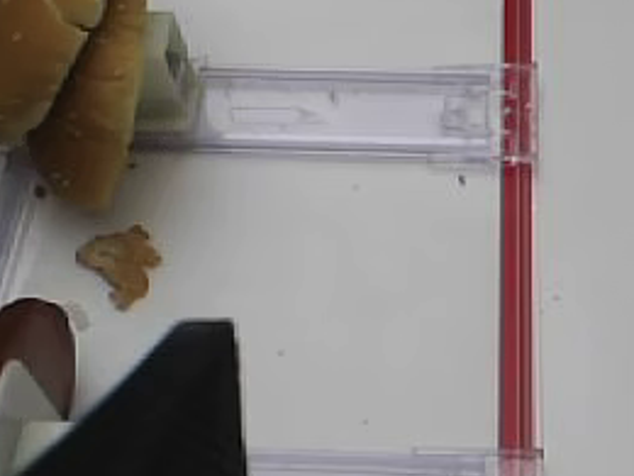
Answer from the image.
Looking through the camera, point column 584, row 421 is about 13.6 inches away.
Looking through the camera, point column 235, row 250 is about 15.0 inches away.
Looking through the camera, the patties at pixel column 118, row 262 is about 15.1 inches away.
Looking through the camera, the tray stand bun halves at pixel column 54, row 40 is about 12.7 inches away.
